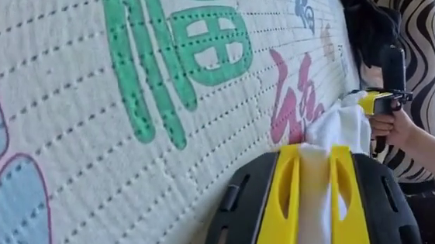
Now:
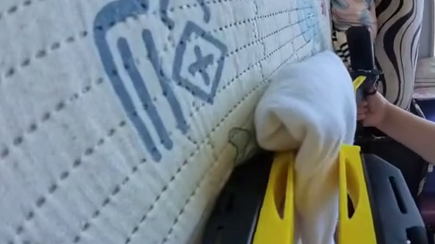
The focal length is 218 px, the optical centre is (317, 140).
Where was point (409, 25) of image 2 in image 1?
[434, 90]
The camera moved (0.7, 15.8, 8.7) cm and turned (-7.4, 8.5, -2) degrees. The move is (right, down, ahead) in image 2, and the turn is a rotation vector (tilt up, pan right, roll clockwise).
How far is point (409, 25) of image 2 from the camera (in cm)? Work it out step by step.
In image 1: (434, 90)
Lens distortion: too large to triangulate
Depth ≈ 74.8 cm
